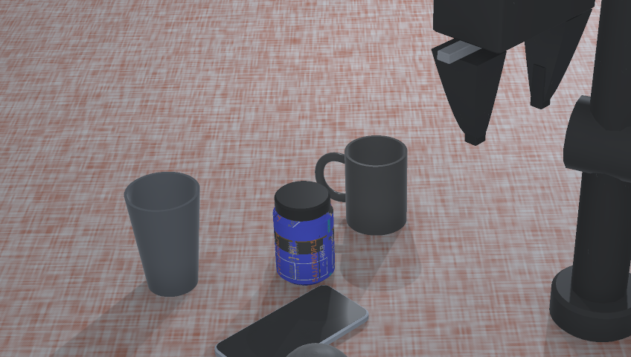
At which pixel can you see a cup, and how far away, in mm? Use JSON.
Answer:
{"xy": [166, 230], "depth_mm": 1121}

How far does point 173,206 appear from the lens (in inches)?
46.57

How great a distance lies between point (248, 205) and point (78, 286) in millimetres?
222

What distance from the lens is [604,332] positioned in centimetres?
107.9

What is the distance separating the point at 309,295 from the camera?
1.154 m

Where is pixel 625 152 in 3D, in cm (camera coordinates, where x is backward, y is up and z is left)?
(-98.7, 2.2, -26.4)

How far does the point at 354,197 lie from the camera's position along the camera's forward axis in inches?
48.86

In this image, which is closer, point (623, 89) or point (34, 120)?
point (623, 89)

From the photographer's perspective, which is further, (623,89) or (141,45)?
(141,45)

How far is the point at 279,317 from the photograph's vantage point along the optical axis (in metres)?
1.126

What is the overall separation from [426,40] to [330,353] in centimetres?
79.0

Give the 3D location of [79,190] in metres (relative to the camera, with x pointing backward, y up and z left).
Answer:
(-1.356, -0.014, 0.276)

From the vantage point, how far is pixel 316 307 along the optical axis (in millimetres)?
1137

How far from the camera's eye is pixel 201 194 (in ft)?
4.391

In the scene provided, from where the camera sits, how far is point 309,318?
112.2 centimetres

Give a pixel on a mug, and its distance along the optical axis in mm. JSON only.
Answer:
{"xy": [371, 184], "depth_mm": 1221}

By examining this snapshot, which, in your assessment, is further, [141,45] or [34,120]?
[141,45]

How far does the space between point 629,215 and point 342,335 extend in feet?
0.949

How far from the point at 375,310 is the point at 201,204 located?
27.9 centimetres
